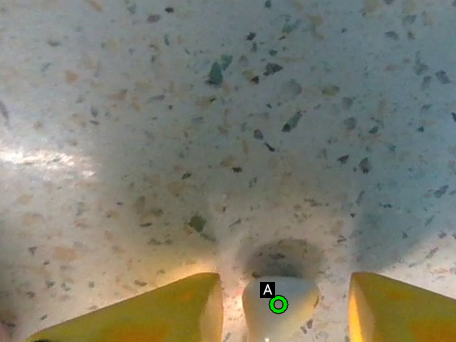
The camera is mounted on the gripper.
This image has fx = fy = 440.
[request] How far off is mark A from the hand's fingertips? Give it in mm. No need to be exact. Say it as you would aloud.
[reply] nine millimetres
